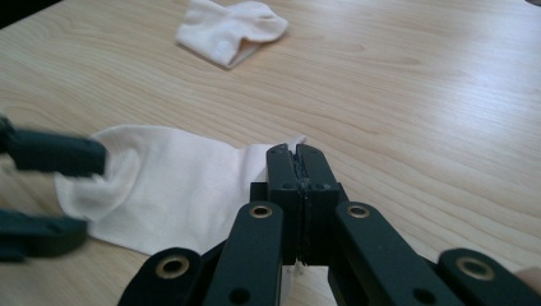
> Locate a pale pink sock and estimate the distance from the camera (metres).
<172, 191>, 0.17 metres
